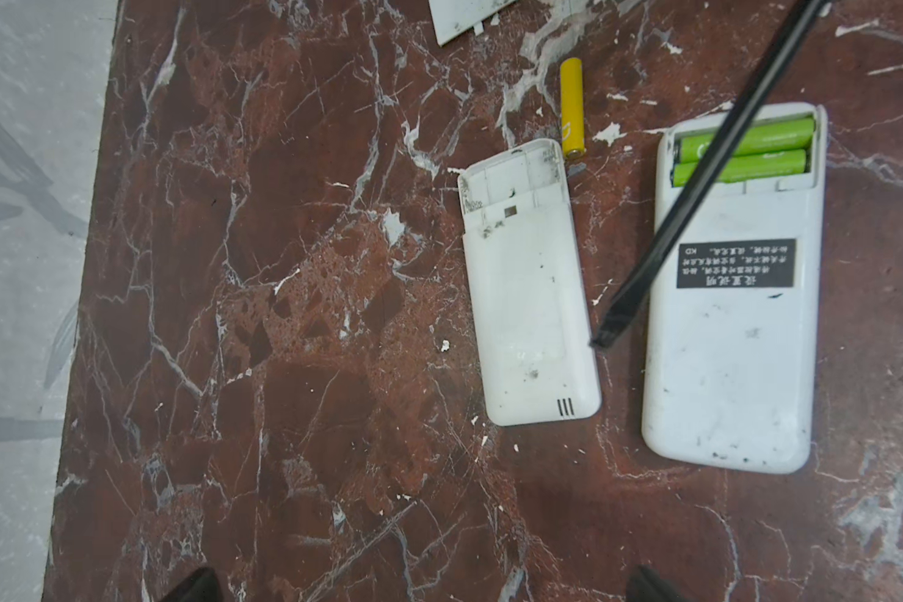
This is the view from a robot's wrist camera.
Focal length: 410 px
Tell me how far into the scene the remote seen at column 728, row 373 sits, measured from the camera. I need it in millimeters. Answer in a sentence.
Along the camera's viewing axis, the remote seen at column 728, row 373 is 159 mm out.
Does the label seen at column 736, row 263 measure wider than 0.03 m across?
No.
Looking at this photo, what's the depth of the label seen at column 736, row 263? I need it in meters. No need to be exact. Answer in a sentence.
In this image, the depth of the label seen at column 736, row 263 is roughly 0.16 m.
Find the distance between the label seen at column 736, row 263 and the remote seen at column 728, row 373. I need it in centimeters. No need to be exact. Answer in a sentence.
The distance of the label seen at column 736, row 263 from the remote seen at column 728, row 373 is about 4 cm.
